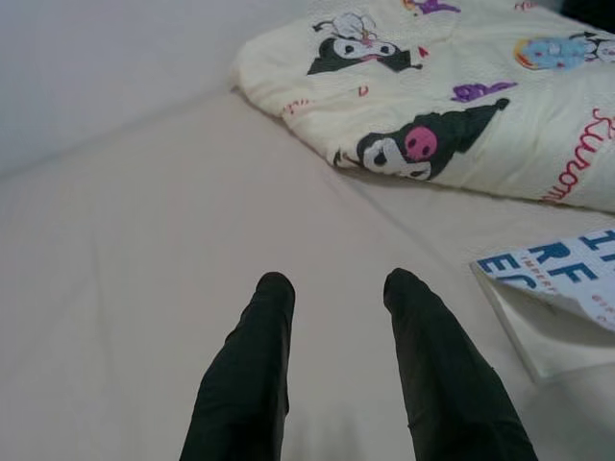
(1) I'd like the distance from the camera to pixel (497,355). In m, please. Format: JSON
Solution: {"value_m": 0.384}
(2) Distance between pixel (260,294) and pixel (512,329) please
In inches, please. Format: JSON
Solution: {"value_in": 15.0}
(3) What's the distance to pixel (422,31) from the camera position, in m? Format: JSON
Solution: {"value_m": 0.771}
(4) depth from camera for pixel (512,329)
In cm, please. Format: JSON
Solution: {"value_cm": 39.4}
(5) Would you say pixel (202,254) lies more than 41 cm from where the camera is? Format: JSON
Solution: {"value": true}
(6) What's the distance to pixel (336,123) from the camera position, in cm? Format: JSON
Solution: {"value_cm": 59.4}
